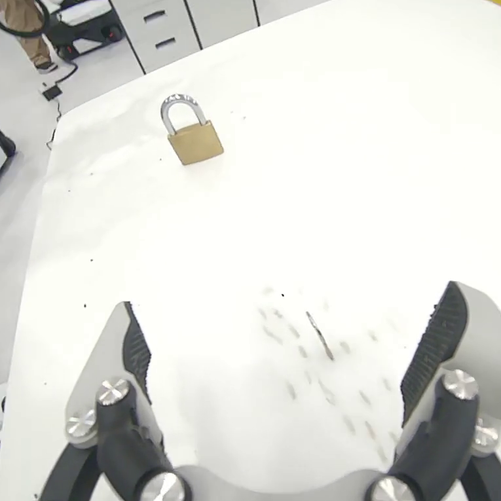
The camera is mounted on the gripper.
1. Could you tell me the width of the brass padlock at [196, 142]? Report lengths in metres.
I'd estimate 0.040 m.
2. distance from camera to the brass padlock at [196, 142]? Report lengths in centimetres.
Its depth is about 29.5 cm.
